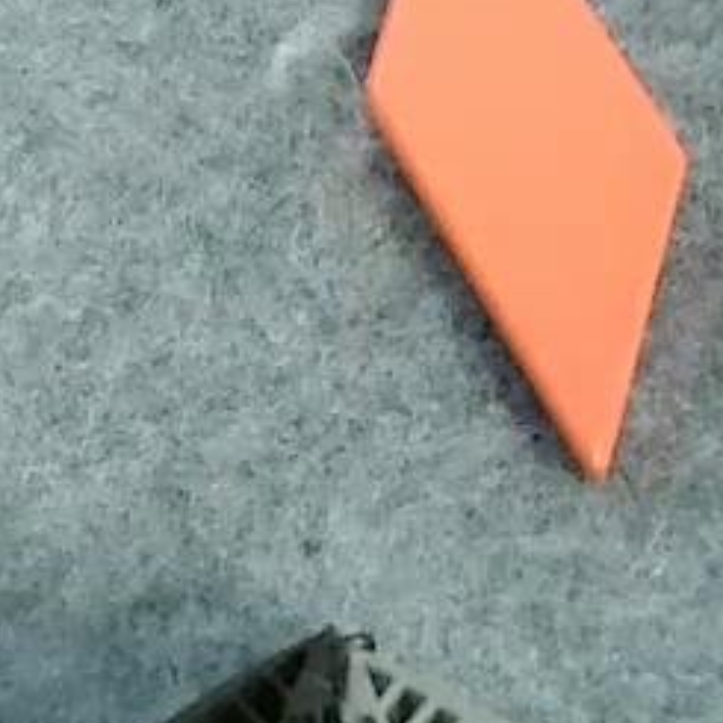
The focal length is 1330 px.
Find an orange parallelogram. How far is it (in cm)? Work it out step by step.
Location: (544, 163)
Edge pixels: (428, 205), (638, 79)
Size in the image = √((638 − 428)² + (205 − 79)²) = 245 px
Actual size ≈ 2.5 cm
Depth = focal length × actual size ÷ size in the image = 1330 × 2.5 ÷ 245 = 13.6 cm
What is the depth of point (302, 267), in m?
0.15
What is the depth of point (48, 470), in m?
0.15
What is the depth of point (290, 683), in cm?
12.5
